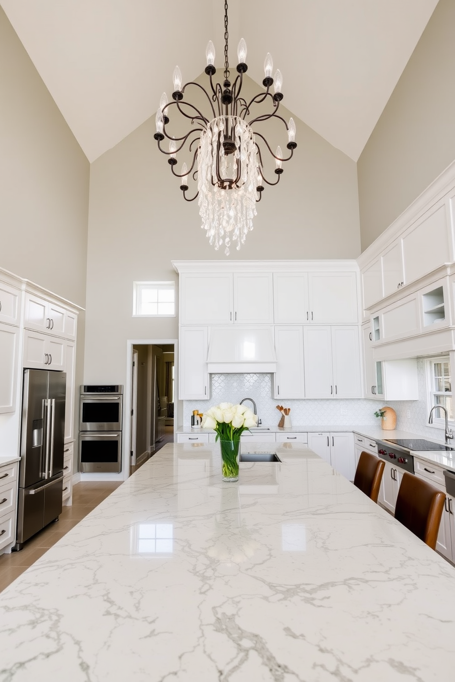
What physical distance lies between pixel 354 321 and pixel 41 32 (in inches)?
200

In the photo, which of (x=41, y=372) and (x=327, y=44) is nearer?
(x=41, y=372)

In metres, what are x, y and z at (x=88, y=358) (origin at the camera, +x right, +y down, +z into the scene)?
(-2.16, 0.27, 6.30)

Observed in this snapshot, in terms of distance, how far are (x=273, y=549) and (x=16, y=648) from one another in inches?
29.0

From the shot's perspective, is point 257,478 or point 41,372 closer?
point 257,478

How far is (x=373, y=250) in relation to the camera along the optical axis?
16.4 ft

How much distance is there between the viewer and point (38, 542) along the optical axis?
3.73 metres

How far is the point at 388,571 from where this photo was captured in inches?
44.8

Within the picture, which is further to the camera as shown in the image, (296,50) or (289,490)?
(296,50)

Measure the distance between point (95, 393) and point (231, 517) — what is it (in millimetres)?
4967

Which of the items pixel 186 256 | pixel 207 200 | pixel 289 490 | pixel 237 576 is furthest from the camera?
pixel 186 256

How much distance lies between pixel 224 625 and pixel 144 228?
619 cm

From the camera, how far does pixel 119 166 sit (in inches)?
260

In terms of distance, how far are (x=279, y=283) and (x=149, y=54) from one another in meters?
3.57

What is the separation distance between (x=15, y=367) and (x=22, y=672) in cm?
334

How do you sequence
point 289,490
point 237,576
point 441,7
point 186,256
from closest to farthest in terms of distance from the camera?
point 237,576 < point 289,490 < point 441,7 < point 186,256

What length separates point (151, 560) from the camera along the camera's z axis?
121cm

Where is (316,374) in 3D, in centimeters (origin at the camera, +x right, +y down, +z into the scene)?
(120, 46, 549)

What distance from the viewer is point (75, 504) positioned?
16.2 feet

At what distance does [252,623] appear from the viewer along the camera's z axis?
2.93 ft

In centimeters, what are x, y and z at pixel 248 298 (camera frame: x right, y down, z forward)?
(29, -59, 557)

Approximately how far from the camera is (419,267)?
12.5ft

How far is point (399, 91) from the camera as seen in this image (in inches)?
185
